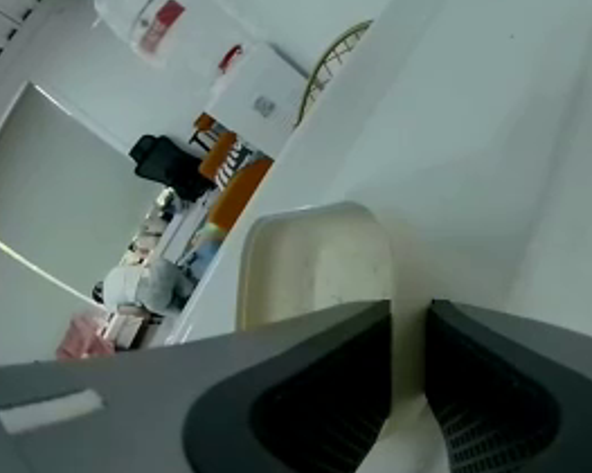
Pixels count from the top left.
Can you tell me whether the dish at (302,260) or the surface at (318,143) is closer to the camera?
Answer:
The dish at (302,260) sits closer.
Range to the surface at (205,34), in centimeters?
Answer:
It's 99.4 centimeters away.
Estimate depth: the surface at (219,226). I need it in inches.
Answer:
69.3 inches, roughly.
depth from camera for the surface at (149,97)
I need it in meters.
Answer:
About 3.853 meters from the camera.
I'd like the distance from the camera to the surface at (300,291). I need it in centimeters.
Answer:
The depth is 16.0 centimeters.
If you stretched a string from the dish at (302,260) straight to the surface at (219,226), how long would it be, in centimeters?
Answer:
Roughly 164.8 centimeters in a straight line.
